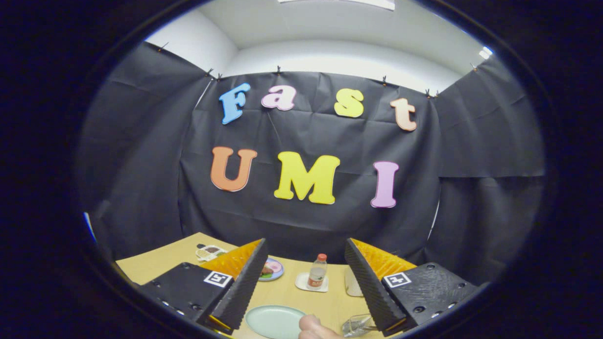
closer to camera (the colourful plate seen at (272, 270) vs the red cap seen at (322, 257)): the red cap
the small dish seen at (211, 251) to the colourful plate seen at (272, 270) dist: 33.9 cm
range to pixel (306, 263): 67.7 cm
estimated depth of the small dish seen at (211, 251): 60.6 cm
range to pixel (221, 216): 86.4 cm
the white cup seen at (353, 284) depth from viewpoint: 40.8 cm
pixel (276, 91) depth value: 103.1 cm
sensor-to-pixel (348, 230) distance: 77.8 cm
